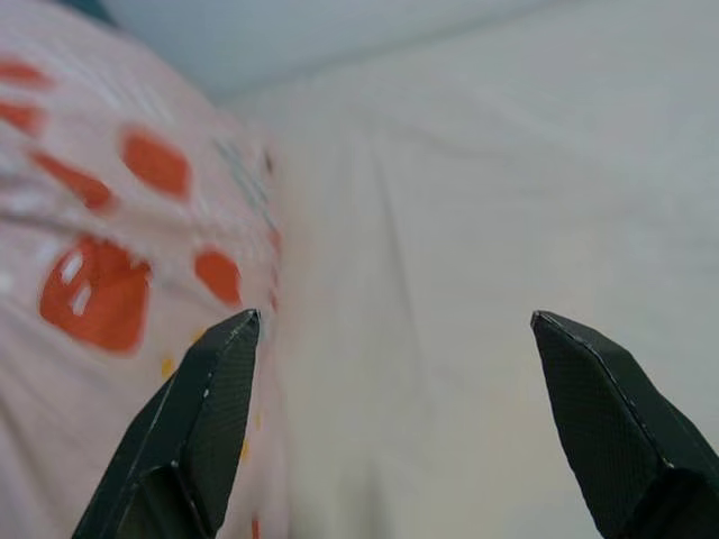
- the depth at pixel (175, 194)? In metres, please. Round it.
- Pixel (175, 194) sits about 0.39 m away.
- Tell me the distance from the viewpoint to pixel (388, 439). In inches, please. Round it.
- 13 in, roughly.
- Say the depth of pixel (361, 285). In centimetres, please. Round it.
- Estimated at 46 cm.
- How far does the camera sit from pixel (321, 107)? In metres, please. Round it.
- I'd estimate 0.79 m.
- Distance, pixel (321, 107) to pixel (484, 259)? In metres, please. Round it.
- It's about 0.48 m.
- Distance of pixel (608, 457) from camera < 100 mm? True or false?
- True
